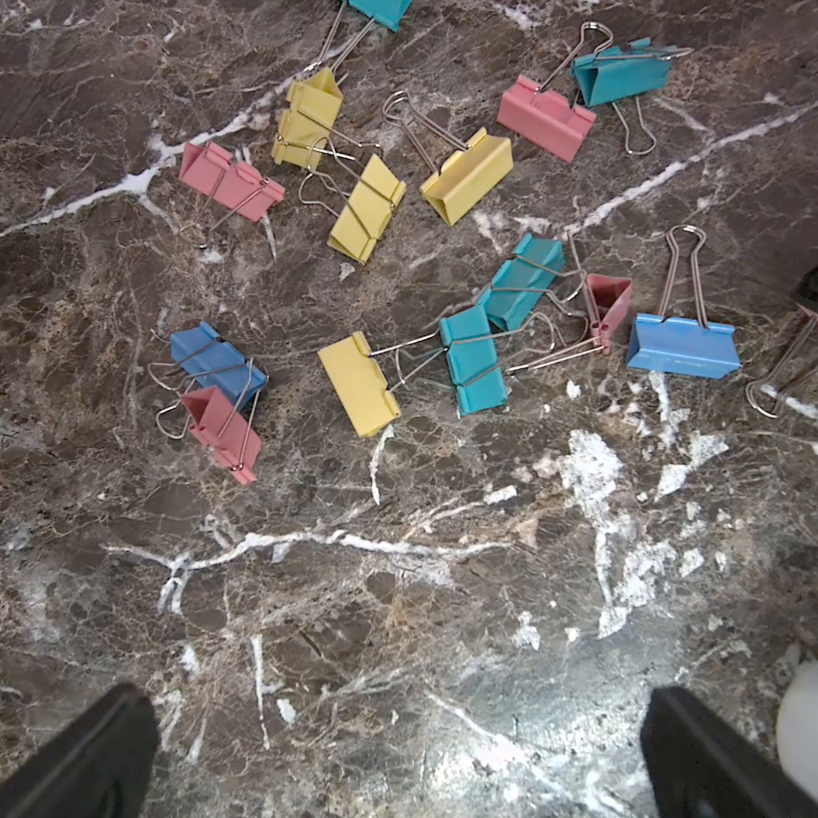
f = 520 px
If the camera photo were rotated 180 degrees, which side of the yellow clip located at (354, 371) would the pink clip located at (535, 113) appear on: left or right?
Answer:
left
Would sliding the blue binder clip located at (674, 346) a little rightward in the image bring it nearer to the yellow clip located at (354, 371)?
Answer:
no
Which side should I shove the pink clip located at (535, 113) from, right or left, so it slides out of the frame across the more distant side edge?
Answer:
right
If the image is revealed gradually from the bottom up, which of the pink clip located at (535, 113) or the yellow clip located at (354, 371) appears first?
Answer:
the yellow clip
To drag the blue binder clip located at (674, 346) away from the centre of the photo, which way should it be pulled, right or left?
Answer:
right
